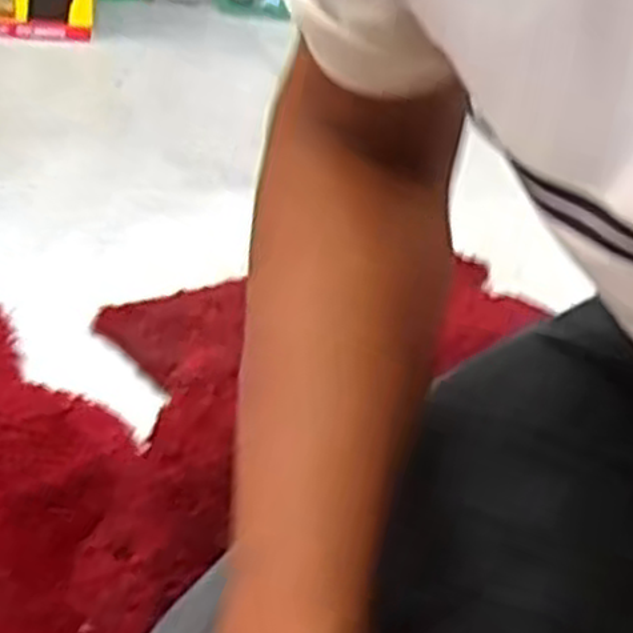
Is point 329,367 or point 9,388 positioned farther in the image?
point 9,388

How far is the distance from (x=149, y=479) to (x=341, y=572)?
35.0 cm

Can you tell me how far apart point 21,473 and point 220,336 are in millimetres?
242

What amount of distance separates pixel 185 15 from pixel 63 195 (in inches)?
37.76

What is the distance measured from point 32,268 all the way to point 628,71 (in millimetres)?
838

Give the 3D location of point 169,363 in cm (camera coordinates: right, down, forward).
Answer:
(-12.5, 4.0, 84.7)

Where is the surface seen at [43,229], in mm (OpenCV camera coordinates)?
(-286, -90, 1044)

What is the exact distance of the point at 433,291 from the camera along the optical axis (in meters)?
0.416

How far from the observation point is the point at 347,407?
360 millimetres

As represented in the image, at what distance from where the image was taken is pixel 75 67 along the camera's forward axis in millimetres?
1687

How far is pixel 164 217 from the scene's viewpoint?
1.165 meters

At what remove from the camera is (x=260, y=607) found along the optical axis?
309 millimetres

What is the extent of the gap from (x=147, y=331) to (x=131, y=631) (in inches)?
14.68

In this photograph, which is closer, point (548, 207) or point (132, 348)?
point (548, 207)

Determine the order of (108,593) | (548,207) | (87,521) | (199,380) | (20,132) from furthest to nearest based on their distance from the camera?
(20,132) → (199,380) → (87,521) → (108,593) → (548,207)

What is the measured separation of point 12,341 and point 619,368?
59.8 centimetres

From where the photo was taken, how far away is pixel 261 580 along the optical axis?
12.39 inches

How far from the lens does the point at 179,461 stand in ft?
2.180

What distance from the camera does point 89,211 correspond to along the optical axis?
3.703 feet

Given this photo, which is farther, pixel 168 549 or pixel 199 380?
pixel 199 380

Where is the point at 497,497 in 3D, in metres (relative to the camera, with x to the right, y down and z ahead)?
(0.077, 0.077, 0.414)

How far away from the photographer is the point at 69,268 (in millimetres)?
1013

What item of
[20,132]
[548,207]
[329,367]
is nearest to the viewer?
[548,207]
